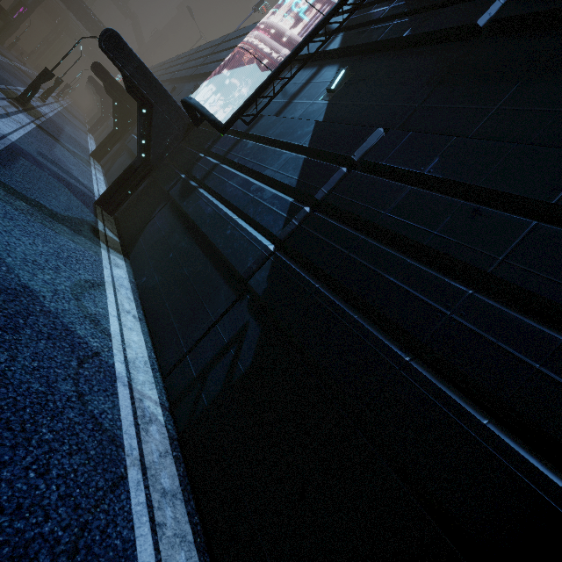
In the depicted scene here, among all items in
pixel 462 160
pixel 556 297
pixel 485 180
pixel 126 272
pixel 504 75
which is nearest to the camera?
pixel 556 297

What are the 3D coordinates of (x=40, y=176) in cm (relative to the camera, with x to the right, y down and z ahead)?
(-752, -329, 880)

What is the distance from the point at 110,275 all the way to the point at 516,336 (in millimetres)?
7634

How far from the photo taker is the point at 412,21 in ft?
20.0

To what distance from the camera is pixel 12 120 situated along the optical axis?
1162 centimetres

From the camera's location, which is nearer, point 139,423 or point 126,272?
point 139,423

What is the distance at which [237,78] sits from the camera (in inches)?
387

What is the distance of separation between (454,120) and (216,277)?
15.8ft

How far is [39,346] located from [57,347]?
23 centimetres

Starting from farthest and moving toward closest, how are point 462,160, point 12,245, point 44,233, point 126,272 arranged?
point 126,272
point 44,233
point 12,245
point 462,160

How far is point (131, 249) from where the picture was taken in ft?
29.2

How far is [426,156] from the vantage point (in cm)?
398

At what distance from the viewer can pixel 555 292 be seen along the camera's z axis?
2434 millimetres

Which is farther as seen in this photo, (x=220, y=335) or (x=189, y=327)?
(x=189, y=327)

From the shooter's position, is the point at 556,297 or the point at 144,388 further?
the point at 144,388

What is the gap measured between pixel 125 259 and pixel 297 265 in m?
6.44

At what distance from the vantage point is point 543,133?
345 centimetres

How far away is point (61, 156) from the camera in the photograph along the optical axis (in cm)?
1288

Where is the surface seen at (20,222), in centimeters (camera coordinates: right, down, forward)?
(-529, -119, 571)

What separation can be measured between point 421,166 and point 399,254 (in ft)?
4.73

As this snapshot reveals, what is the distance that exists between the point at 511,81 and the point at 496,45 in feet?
3.72

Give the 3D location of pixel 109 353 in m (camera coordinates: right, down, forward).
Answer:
(-2.77, 1.17, 4.54)

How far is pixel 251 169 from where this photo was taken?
6.75 meters
